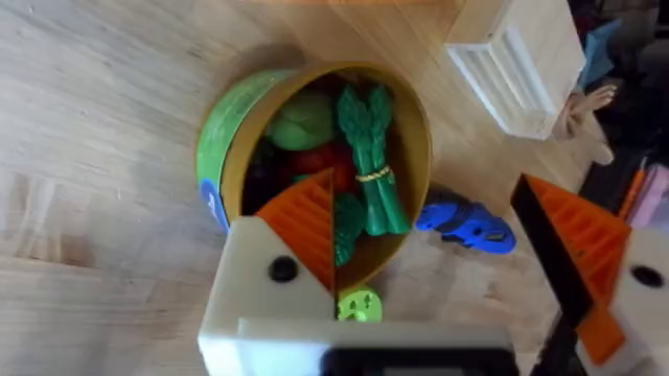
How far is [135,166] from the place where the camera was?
244 mm

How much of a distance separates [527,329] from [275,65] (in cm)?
67.0

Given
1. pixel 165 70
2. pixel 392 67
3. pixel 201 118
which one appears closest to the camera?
pixel 165 70

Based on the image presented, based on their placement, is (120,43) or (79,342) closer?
(120,43)

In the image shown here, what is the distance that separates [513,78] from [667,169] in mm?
624

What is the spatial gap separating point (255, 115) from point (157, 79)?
0.304 ft

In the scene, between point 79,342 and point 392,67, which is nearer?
point 79,342

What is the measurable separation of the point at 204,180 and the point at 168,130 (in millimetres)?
49

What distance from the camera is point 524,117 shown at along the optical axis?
0.458m

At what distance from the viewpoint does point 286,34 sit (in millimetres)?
291

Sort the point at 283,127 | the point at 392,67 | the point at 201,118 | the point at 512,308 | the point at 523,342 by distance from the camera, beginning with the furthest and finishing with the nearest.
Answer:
the point at 523,342, the point at 512,308, the point at 392,67, the point at 201,118, the point at 283,127

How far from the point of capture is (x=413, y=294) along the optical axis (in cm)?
46.0

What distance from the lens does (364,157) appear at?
24.0 centimetres

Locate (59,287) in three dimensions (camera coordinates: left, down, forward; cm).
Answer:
(16.6, 5.9, 23.2)

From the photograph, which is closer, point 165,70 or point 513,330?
point 165,70

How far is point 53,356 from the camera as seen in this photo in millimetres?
238

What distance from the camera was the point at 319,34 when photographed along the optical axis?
12.16 inches

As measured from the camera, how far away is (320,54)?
314 mm

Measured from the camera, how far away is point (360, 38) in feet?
1.101

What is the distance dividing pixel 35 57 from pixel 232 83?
0.111 meters

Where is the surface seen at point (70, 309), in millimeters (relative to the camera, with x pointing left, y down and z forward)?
(164, 74, 238)

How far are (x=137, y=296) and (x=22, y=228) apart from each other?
0.264 feet

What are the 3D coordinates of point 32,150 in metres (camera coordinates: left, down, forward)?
(0.165, -0.022, 0.210)
